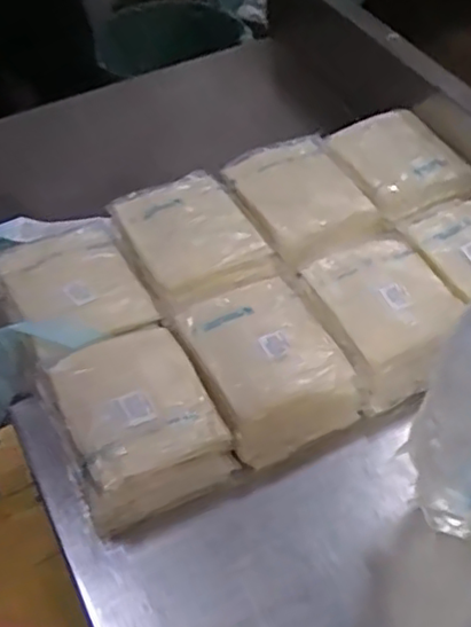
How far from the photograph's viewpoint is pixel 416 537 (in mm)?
731

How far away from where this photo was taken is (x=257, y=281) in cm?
90.2

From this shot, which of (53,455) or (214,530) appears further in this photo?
(53,455)

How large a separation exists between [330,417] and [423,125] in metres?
0.474

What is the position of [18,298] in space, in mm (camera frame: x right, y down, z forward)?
(-263, -16, 935)

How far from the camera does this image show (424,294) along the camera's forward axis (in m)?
0.846

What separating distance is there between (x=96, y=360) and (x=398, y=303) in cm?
35.2

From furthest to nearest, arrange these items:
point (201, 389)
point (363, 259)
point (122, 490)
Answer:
point (363, 259), point (201, 389), point (122, 490)

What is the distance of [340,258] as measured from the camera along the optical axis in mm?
910

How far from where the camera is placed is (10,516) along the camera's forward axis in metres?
1.897

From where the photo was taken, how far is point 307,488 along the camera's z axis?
74.1 cm

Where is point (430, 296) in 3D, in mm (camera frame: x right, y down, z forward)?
(230, -20, 842)

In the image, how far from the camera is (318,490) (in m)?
0.735

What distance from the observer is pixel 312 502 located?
72.7 cm

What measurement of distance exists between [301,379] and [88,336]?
0.867ft

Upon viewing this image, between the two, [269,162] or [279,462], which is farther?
[269,162]

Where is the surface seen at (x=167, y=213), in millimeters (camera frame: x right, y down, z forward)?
(-86, -128, 977)

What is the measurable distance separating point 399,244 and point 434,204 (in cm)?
8.4

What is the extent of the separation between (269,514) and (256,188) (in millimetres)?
463

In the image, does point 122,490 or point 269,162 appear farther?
point 269,162

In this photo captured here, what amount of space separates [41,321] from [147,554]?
309 mm

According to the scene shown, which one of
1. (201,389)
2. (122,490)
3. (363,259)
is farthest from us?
(363,259)

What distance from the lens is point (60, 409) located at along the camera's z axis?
800mm
